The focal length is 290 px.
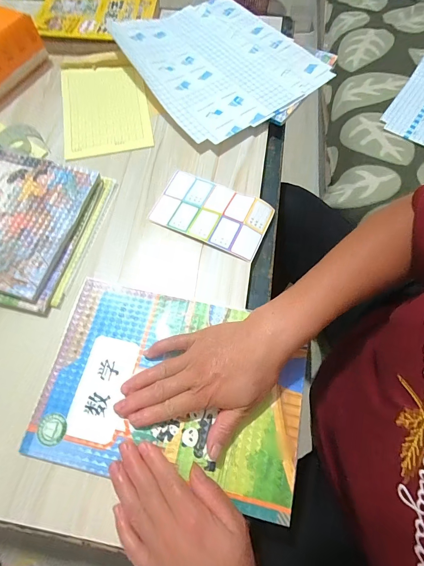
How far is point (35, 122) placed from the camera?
44.1cm

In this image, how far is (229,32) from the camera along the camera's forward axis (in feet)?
1.689

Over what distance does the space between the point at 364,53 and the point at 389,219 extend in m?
0.733

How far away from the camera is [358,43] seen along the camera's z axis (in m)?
0.759

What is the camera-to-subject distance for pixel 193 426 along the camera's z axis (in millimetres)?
286

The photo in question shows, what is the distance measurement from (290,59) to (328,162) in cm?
32.5

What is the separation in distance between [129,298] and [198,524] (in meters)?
0.220

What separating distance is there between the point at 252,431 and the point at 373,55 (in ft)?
3.087

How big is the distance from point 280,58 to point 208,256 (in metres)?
0.376

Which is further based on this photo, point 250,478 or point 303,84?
point 303,84

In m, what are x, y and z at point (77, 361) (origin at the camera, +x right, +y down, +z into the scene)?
(-0.143, 0.083, 0.313)

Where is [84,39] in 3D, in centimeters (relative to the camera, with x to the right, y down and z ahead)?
(-21.5, -40.8, 49.2)

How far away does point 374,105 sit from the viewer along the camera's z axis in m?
0.674

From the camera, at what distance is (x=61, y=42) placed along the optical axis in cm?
49.4

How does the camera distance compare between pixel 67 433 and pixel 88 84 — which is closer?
pixel 67 433

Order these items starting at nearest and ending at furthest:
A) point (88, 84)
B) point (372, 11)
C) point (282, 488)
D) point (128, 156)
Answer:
point (282, 488)
point (128, 156)
point (88, 84)
point (372, 11)

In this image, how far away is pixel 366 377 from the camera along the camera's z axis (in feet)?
0.904

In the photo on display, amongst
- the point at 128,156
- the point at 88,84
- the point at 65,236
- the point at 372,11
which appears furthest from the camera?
the point at 372,11

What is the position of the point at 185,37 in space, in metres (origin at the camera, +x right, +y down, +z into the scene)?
(-0.046, -0.422, 0.504)

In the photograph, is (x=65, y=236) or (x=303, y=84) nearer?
(x=65, y=236)

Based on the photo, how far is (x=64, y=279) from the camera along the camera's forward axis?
350 mm

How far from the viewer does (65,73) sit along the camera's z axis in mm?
478

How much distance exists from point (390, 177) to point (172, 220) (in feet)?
1.581
